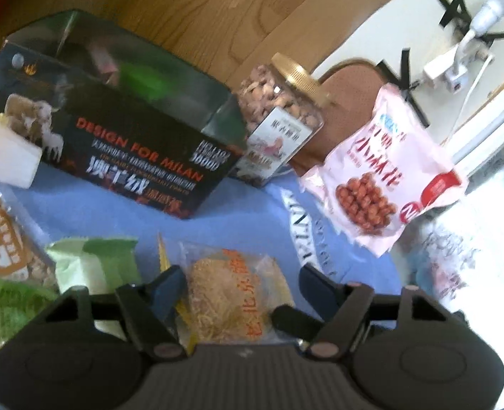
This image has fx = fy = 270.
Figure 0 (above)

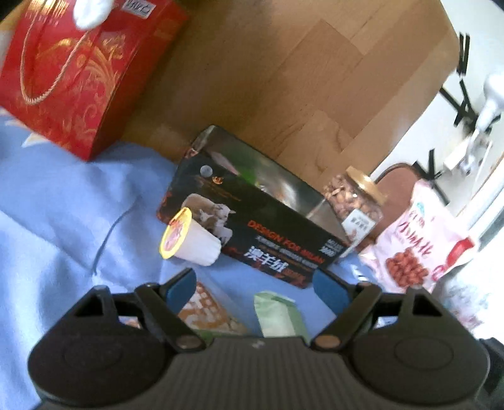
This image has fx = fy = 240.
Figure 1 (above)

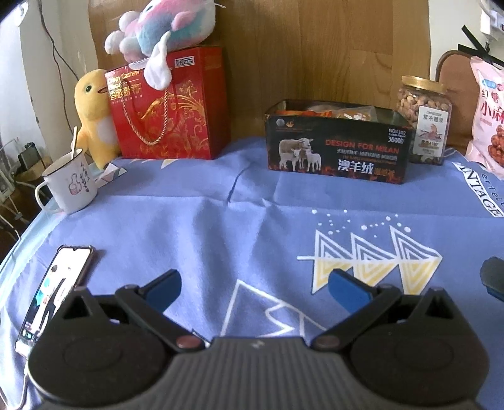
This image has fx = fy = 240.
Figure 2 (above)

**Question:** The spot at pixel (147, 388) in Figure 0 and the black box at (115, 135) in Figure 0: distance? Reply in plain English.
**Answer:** Straight-line distance, the spot at pixel (147, 388) in Figure 0 to the black box at (115, 135) in Figure 0: 6.1 inches.

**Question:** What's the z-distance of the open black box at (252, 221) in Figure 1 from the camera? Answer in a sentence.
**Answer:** The distance from the camera to the open black box at (252, 221) in Figure 1 is 8.9 inches.

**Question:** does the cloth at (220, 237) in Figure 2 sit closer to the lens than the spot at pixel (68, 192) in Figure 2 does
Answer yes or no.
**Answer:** yes

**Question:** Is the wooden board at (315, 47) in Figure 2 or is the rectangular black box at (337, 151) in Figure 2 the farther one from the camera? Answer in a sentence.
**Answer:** Ranking the wooden board at (315, 47) in Figure 2 and the rectangular black box at (337, 151) in Figure 2 by depth, the farther comes out as the wooden board.

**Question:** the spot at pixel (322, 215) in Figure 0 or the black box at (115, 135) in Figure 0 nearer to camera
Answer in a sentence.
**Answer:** Of the spot at pixel (322, 215) in Figure 0 and the black box at (115, 135) in Figure 0, the shallower in depth is the black box at (115, 135) in Figure 0.

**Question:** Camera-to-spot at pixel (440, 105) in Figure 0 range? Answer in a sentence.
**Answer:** The estimated depth of the spot at pixel (440, 105) in Figure 0 from the camera is 16.6 inches.

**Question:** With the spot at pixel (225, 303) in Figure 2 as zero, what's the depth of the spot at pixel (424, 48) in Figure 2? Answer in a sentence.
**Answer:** Taking the spot at pixel (225, 303) in Figure 2 as the reference, the spot at pixel (424, 48) in Figure 2 is farther away by 4.0 inches.

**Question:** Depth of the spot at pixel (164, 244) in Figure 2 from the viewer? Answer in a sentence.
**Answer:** The picture puts the spot at pixel (164, 244) in Figure 2 at a depth of 9.2 inches.

